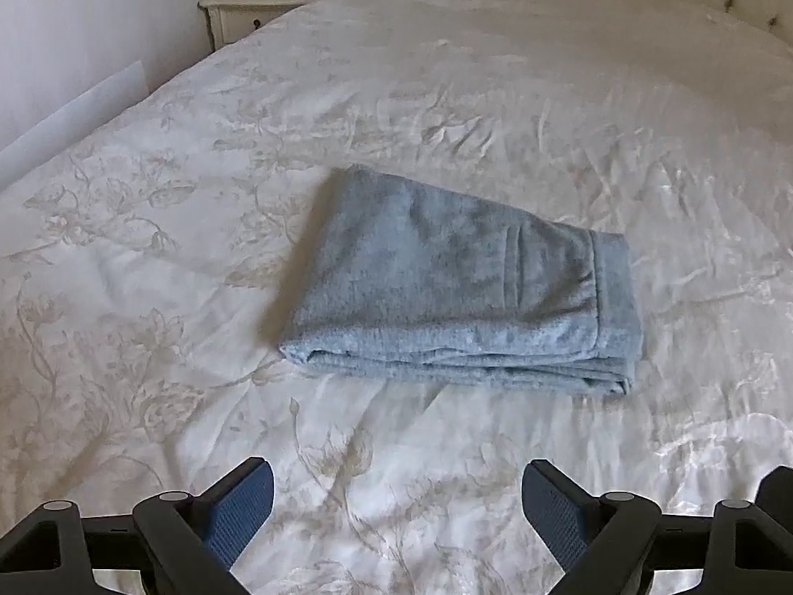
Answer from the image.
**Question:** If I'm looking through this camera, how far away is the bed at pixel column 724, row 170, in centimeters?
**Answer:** I'd say 63.0 centimeters.

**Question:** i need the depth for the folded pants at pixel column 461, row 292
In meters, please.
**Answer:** 0.432 meters.

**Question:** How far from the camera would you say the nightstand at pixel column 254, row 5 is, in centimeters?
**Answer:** 146.5 centimeters, roughly.

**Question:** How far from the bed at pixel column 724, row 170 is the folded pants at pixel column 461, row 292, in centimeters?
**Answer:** Estimated: 50.8 centimeters.

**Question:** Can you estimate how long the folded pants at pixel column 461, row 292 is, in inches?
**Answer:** It's about 12.0 inches long.

